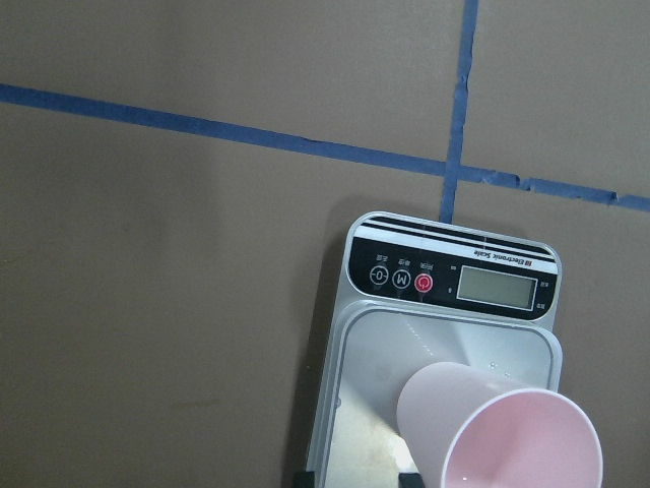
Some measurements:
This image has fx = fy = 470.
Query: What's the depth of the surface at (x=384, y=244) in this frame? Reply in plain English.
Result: That's 11.4 inches.
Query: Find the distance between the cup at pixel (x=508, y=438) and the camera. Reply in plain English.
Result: 10.3 inches from the camera.
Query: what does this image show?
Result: A pale pink cup on a silver electronic scale, on a brown surface marked with blue tape.
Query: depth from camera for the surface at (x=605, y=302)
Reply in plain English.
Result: I'd say 13.5 inches.
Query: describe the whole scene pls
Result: A silver electronic scale with a black control panel sits on a plain brown surface, with a light pink cup on its platform near the bottom right. Strips of blue tape cross near the top right of the scene. The left side of the surface is mostly empty, and dark tips, probably the gripper's, poke in at the bottom edge.
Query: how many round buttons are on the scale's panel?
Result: There are three round buttons on the panel.
